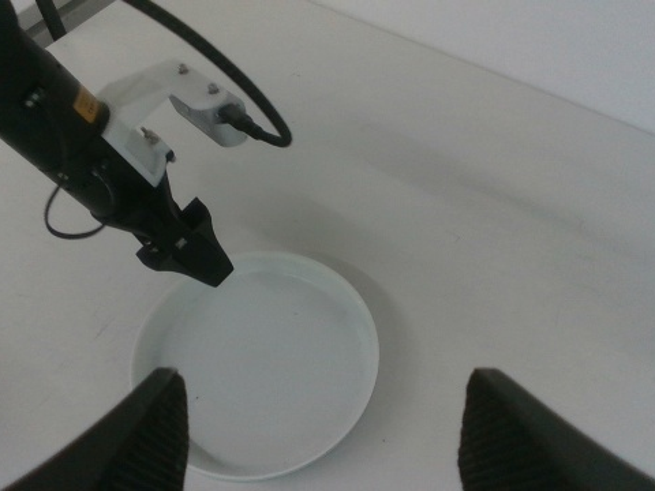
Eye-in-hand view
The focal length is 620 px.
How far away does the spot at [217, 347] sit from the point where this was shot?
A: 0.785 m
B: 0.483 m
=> B
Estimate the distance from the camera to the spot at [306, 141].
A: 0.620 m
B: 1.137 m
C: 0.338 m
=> A
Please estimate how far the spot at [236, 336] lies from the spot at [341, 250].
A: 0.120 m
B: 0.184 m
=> A
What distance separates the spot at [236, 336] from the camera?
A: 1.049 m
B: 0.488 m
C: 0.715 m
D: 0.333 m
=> B
